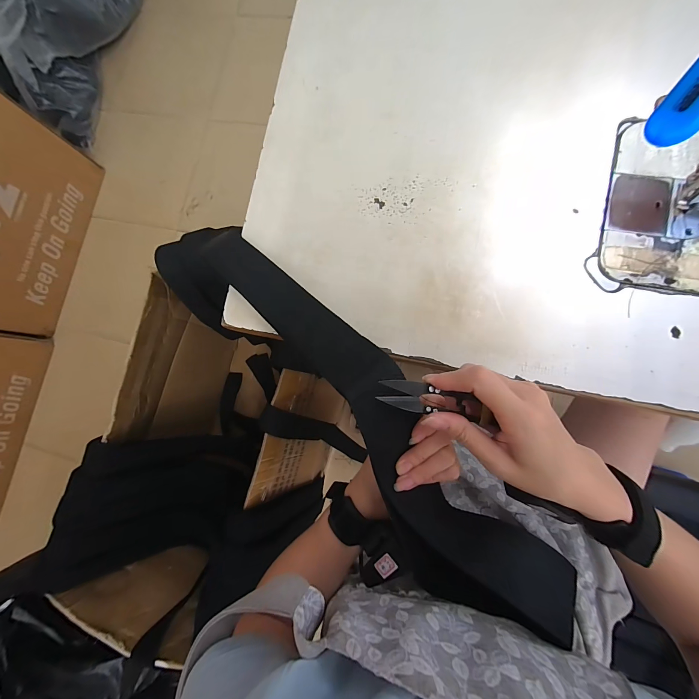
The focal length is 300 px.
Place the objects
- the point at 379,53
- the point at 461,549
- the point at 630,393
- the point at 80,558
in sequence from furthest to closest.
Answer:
the point at 80,558 > the point at 379,53 > the point at 630,393 > the point at 461,549

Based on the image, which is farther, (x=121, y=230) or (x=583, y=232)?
(x=121, y=230)

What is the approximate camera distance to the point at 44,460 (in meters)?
1.264

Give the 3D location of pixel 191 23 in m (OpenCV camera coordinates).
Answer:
(-0.666, -1.375, 1.262)

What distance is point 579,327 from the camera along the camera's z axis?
309mm

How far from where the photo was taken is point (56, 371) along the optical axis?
1.248 metres

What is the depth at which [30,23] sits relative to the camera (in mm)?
1110

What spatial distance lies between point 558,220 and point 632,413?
314mm

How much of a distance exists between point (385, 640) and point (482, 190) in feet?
1.375

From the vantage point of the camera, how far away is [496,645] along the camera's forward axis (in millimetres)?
212

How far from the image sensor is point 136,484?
68.8 centimetres

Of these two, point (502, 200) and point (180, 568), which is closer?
point (502, 200)

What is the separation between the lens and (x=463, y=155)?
342 mm

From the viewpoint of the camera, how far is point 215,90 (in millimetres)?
1250

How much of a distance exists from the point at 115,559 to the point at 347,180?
0.902 m

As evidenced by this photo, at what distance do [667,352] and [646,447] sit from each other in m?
0.223

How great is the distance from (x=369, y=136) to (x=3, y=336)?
148.2 cm

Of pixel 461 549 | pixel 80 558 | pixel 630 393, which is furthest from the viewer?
pixel 80 558

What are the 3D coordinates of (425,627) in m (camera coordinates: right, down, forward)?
(0.056, 0.204, 0.219)

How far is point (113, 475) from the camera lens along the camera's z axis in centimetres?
65.1

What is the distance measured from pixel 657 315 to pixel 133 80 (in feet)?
6.366

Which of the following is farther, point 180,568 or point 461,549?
point 180,568

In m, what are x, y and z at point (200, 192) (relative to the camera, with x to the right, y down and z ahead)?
(-0.590, -0.623, 1.185)
